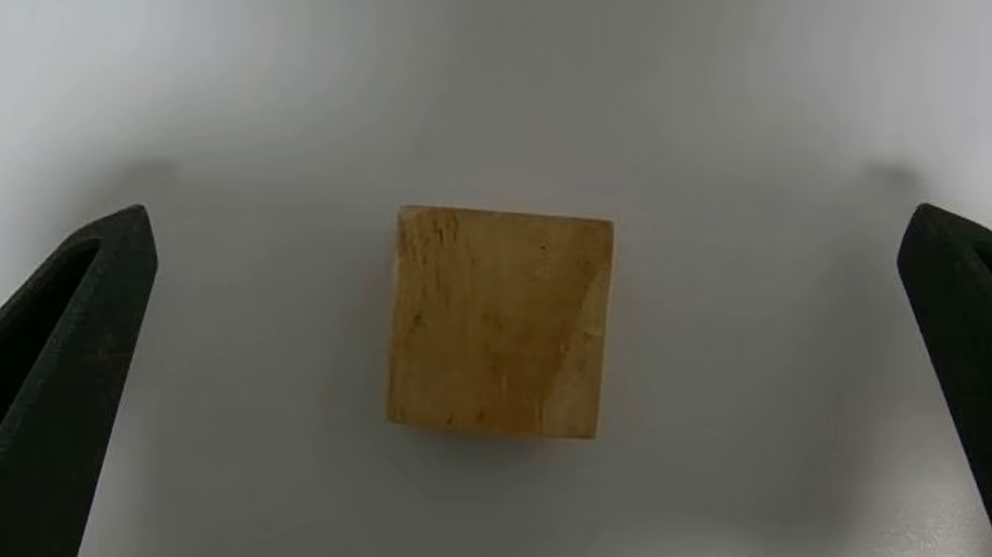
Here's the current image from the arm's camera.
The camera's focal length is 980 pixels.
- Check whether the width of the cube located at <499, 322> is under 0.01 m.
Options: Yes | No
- No
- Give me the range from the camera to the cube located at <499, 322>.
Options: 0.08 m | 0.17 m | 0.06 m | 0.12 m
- 0.12 m
